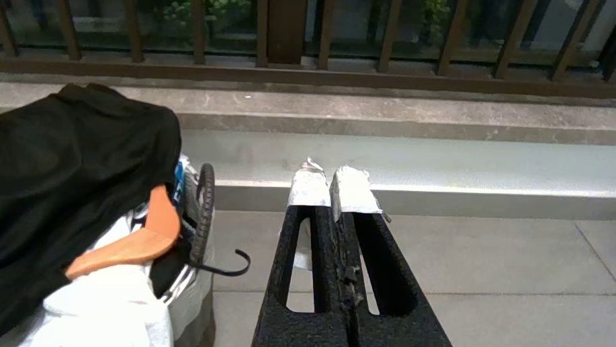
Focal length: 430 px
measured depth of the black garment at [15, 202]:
45.1cm.
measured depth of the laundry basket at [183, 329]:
49.5cm.
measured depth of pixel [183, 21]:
86.9cm.
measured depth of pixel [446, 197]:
99.4cm.
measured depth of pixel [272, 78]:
88.3cm.
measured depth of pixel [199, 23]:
84.4cm.
